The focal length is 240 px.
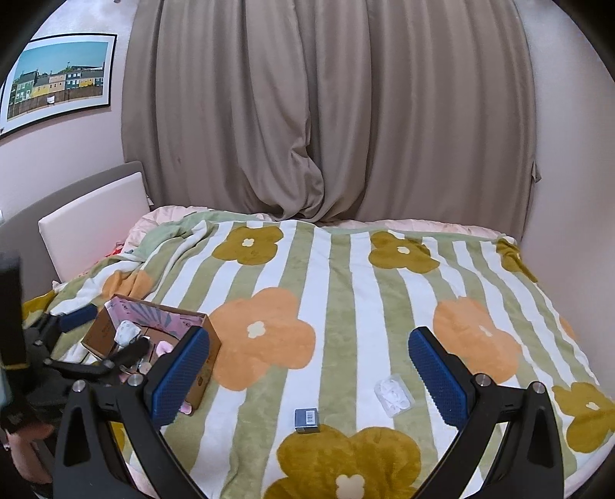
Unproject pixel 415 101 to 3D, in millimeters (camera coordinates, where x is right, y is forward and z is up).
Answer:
(474, 777, 701)

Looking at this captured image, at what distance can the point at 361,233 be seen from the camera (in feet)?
2.881

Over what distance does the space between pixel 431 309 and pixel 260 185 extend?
86.5 cm

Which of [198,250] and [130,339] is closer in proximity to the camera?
[130,339]

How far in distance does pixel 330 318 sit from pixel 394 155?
0.786 m

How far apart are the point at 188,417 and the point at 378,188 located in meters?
1.078

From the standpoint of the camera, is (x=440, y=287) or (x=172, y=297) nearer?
(x=440, y=287)

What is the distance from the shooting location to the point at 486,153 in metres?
0.786

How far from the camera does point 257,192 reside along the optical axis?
1037 mm

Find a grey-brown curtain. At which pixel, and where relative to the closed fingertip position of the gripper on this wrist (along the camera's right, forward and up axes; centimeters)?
(327, 115), offset (7.8, 69.0, 62.5)

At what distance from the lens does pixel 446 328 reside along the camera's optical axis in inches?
17.74

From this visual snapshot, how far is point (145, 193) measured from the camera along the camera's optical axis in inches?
40.57

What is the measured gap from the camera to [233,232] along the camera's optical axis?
937 mm

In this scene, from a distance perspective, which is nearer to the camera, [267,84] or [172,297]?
[172,297]

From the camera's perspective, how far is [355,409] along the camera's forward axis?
358 mm

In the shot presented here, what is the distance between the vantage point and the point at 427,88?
71.2cm

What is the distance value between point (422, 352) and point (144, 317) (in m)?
0.597

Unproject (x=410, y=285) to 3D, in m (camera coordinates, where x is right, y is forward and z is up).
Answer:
(0.264, 0.564, -0.063)
